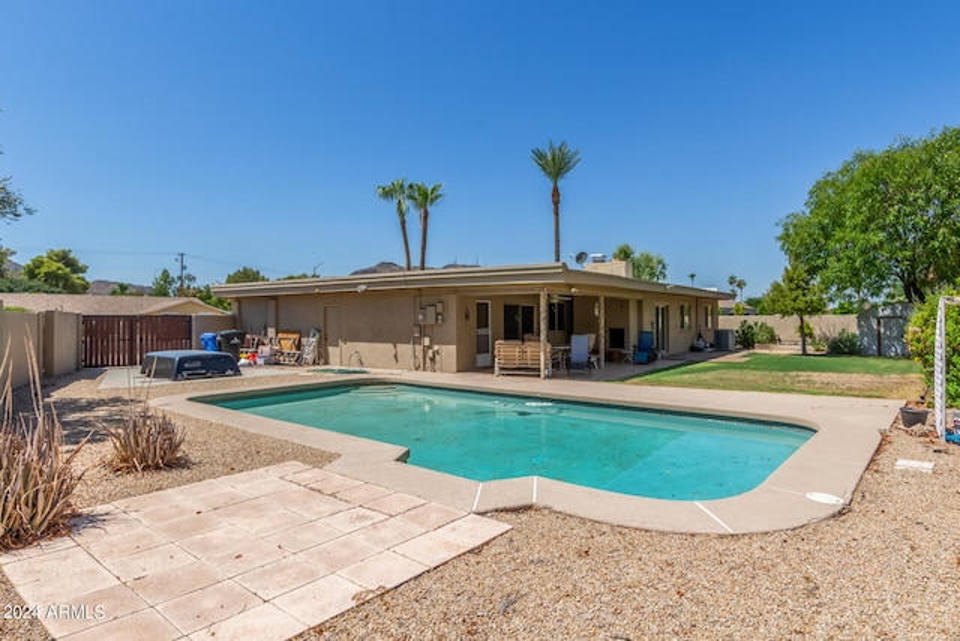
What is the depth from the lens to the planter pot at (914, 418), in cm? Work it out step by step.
Edges: (900, 413), (929, 413)
Real span parallel to the image plane ≈ 37.7 cm
Span in pixels = 929 - 900 = 29 px
Focal length ≈ 530 px
Distance = focal length · real span / span in pixels = 530 · 37.7 / 29 = 689.0 cm
